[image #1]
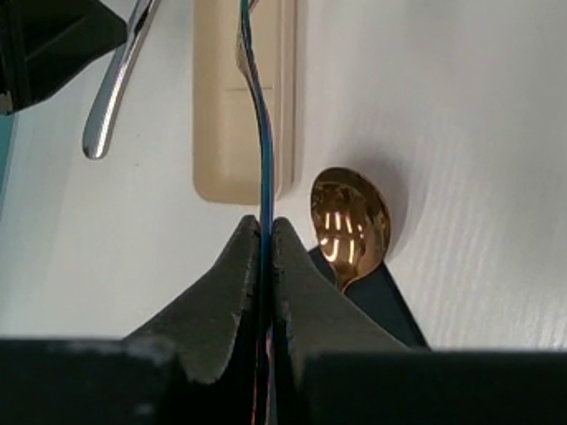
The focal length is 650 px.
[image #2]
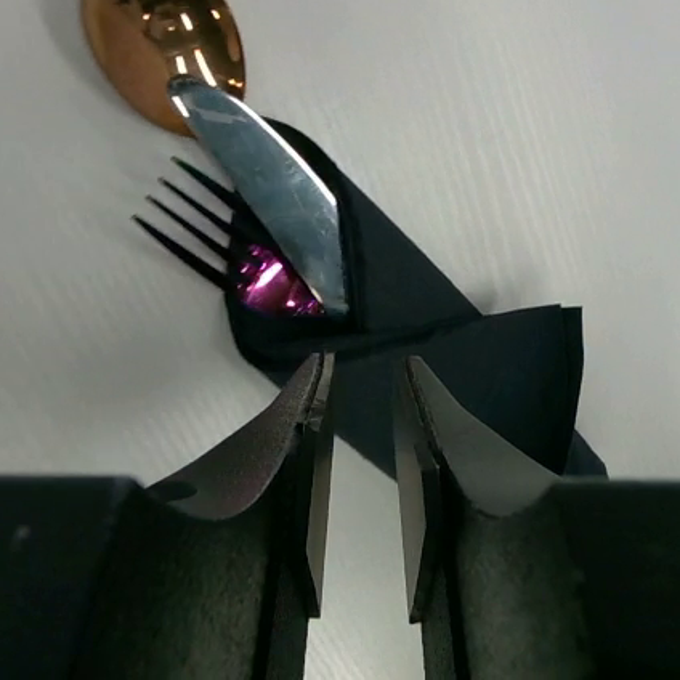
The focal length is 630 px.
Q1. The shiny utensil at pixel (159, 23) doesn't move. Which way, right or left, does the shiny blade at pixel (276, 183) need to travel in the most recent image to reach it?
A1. Left

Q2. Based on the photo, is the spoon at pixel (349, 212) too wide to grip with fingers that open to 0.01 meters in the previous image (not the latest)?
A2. Yes

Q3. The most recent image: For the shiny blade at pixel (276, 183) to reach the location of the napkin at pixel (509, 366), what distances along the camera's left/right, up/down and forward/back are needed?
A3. Right by 0.079 meters / down by 0.059 meters / forward by 0.045 meters

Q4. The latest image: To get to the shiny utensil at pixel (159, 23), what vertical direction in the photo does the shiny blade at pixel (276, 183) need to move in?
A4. Up

